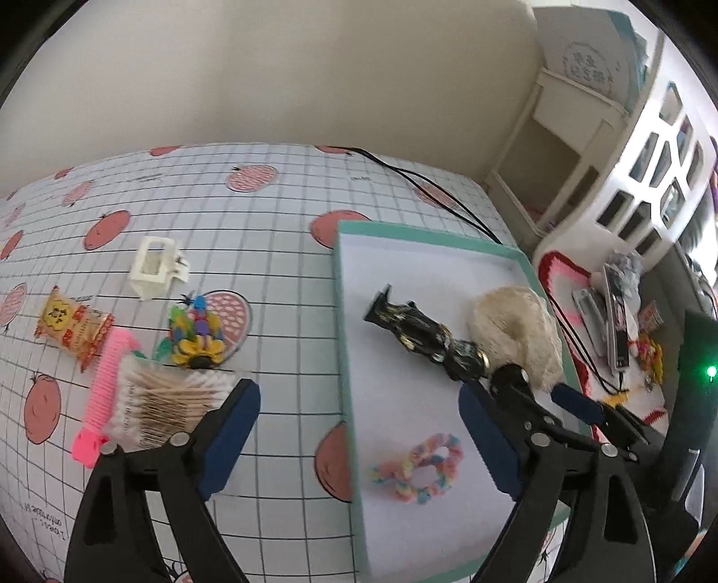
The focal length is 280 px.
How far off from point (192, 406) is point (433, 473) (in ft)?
0.49

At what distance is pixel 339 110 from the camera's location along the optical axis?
1.313 feet

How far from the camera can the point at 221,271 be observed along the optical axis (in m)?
0.22

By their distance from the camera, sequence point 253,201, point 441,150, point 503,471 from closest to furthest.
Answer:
point 503,471
point 253,201
point 441,150

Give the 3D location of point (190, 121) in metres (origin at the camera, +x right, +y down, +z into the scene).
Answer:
(-0.315, -0.351, 0.357)

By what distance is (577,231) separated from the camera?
274 mm

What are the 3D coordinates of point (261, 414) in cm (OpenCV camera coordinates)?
(-6.4, 7.1, 16.7)

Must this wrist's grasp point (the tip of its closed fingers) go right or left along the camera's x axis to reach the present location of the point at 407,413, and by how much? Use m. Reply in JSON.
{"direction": "right", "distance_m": 0.036}

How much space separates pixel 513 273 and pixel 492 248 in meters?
0.05

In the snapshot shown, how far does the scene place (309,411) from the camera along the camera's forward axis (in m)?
0.18

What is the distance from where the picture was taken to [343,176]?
13.45 inches

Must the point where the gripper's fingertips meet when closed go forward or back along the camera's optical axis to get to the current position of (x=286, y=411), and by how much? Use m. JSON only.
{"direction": "forward", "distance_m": 0.042}

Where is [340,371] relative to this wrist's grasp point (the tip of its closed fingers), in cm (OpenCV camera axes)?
(-1.2, 1.1, 6.7)

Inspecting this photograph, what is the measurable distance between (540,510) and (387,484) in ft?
0.45

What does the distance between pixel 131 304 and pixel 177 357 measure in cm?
9.6

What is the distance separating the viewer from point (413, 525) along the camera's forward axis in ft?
0.46

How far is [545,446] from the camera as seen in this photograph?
0.06 m

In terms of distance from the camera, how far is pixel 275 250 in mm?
246

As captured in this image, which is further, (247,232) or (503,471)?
(247,232)

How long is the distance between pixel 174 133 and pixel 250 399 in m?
0.56

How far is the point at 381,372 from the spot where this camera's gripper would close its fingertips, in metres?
0.07

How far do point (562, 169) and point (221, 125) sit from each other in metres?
0.74

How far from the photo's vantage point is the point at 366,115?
0.41m

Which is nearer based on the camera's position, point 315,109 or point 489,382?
point 489,382

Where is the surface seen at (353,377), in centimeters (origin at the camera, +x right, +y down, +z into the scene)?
(-0.3, 4.9, 19.3)

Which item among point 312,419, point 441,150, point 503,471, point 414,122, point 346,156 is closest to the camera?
point 503,471

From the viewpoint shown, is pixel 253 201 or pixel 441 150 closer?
pixel 253 201
